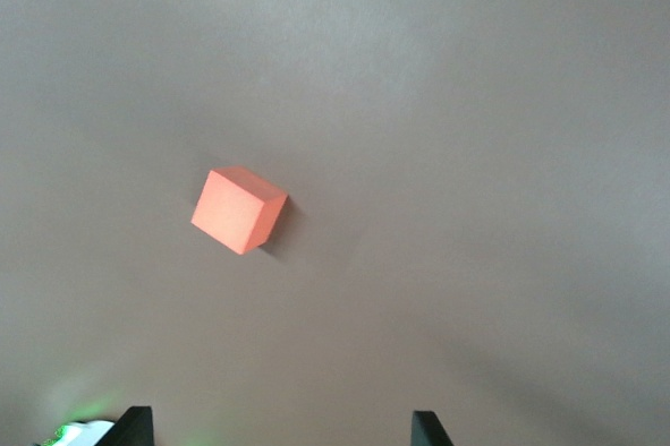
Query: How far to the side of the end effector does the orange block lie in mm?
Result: left by 56
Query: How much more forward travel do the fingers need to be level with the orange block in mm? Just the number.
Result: 257
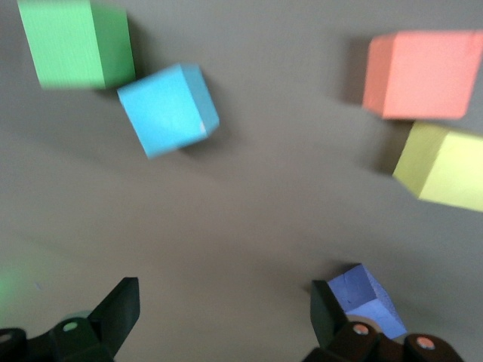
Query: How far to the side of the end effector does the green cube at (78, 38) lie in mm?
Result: left by 123
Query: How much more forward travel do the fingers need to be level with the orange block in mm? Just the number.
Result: 64
